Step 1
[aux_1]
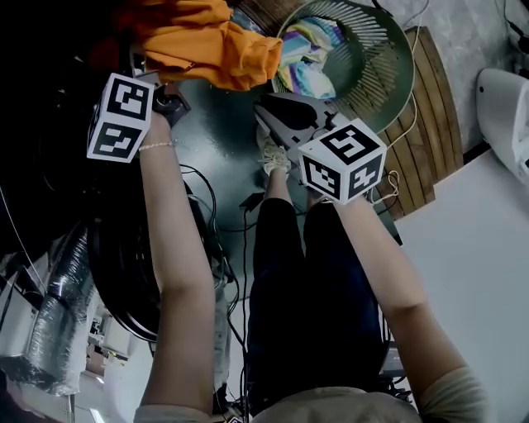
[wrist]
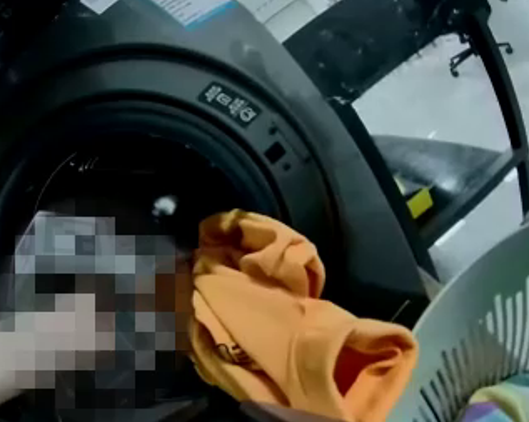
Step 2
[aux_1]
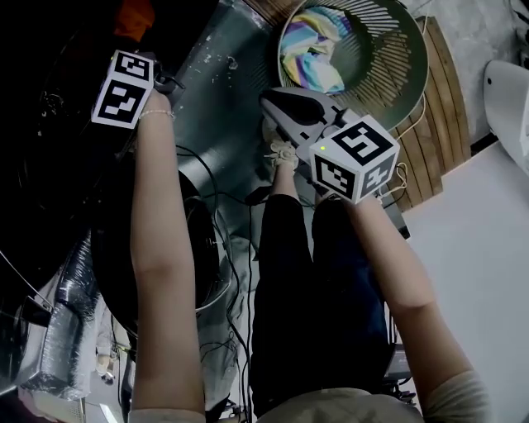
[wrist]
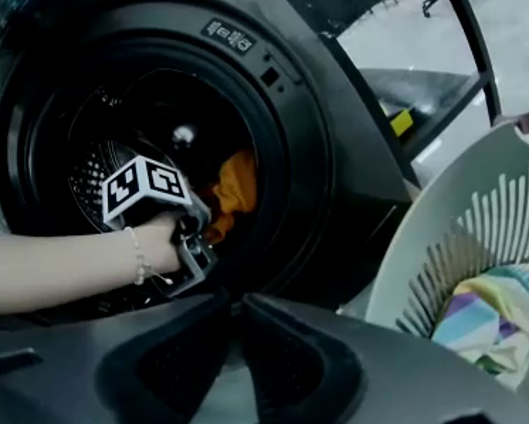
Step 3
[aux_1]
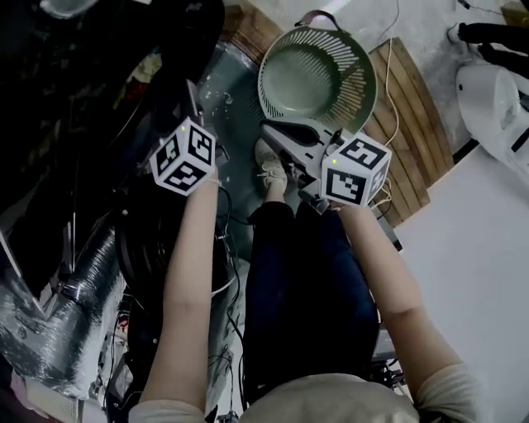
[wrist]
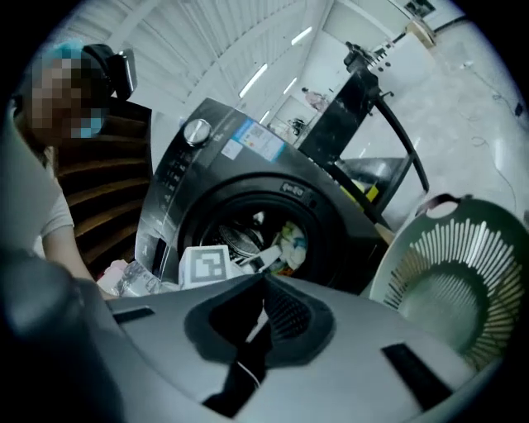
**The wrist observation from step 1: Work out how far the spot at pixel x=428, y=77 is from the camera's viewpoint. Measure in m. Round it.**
2.12

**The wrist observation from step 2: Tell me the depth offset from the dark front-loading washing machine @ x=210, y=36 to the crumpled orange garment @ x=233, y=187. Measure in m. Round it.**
0.17

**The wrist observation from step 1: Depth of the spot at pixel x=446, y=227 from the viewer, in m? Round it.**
0.56

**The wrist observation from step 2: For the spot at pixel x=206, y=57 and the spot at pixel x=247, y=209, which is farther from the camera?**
spot at pixel x=247, y=209

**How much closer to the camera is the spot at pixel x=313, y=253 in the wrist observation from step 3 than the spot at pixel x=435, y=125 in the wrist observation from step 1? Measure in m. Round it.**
1.79

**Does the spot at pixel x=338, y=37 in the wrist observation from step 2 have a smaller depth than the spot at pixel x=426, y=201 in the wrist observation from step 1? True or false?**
true

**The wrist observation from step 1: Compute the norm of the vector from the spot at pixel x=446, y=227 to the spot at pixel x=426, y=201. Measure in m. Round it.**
0.09

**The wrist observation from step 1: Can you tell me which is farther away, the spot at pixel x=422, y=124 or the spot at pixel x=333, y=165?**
spot at pixel x=422, y=124

